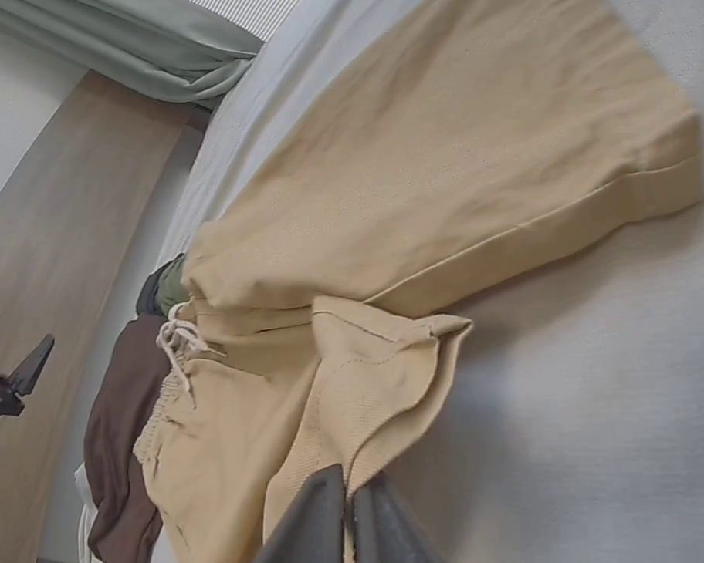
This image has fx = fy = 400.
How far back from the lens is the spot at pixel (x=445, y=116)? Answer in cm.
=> about 19.9 cm
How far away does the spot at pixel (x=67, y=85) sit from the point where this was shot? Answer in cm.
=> about 105.9 cm
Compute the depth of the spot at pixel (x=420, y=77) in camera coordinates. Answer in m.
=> about 0.231 m
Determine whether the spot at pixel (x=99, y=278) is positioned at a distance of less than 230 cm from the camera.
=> yes
